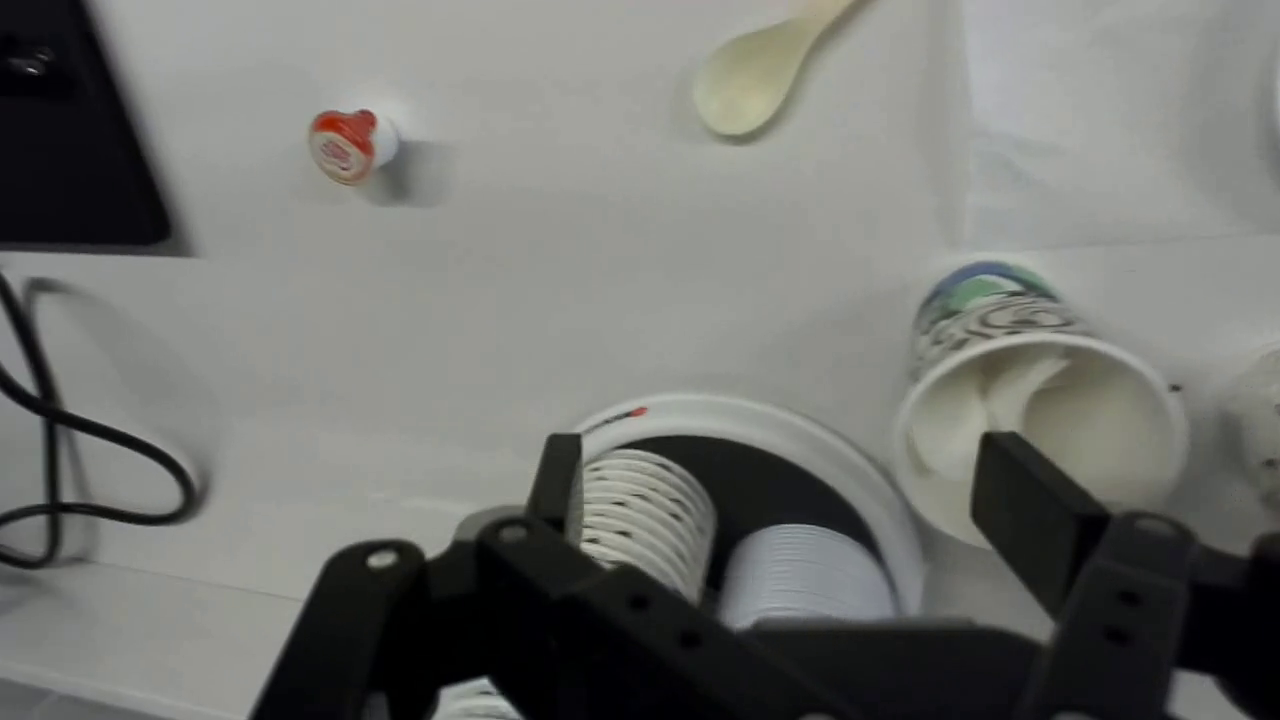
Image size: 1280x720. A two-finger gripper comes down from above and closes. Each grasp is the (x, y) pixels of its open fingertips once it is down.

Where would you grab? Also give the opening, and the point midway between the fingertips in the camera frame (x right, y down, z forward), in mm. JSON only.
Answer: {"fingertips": [[345, 80], [396, 190]], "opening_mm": 57, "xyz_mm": [-139, -116, 374]}

